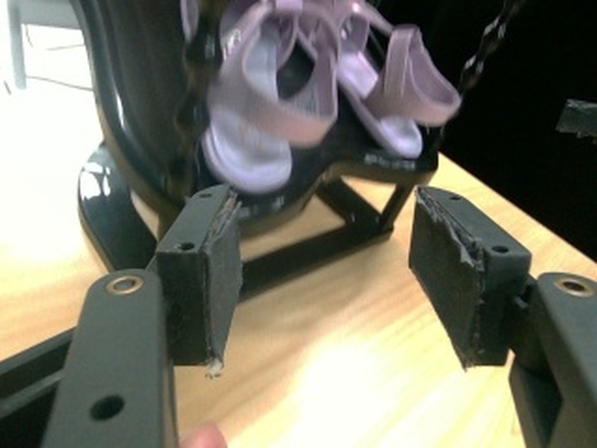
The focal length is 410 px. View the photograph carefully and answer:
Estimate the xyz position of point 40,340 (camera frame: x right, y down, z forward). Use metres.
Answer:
(-0.148, 0.067, 0.230)

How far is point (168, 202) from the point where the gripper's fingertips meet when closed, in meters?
0.11

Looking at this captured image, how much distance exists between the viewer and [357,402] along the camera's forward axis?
265 millimetres

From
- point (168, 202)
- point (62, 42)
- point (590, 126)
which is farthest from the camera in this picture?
point (62, 42)

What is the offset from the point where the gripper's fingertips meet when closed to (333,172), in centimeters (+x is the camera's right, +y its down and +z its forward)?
(1.8, -3.0, 16.5)

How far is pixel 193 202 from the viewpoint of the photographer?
0.325 ft

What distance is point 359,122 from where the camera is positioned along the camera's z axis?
0.31 meters

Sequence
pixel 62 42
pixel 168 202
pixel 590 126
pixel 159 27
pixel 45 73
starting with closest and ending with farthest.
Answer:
pixel 168 202 < pixel 159 27 < pixel 590 126 < pixel 45 73 < pixel 62 42

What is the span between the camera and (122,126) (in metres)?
0.20

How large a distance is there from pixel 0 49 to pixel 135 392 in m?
1.94

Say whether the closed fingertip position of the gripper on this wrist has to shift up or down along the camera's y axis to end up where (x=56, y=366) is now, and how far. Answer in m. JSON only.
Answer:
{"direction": "down", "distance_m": 0.029}

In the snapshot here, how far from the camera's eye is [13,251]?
0.881 ft

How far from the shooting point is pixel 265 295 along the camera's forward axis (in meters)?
0.31

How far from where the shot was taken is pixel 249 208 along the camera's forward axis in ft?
0.69

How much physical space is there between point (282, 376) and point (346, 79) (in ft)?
0.71

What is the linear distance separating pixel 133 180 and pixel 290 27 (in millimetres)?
115

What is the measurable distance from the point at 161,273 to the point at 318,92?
6.86 inches

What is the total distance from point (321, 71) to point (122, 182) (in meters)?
0.20

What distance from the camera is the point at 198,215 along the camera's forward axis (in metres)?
0.09

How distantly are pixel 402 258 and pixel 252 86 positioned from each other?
10.66 inches

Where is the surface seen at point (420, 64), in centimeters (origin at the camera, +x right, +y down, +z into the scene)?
(9.4, -12.3, 31.1)

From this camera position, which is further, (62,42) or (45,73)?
(62,42)

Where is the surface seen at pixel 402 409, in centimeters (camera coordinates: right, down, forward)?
(7.0, 12.5, 27.1)

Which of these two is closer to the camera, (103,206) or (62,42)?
(103,206)

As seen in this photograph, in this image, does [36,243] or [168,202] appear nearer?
[168,202]

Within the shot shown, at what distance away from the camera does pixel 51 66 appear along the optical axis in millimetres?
1753

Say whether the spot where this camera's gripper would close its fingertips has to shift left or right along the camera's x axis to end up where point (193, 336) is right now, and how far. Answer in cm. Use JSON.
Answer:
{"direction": "left", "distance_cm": 2.6}
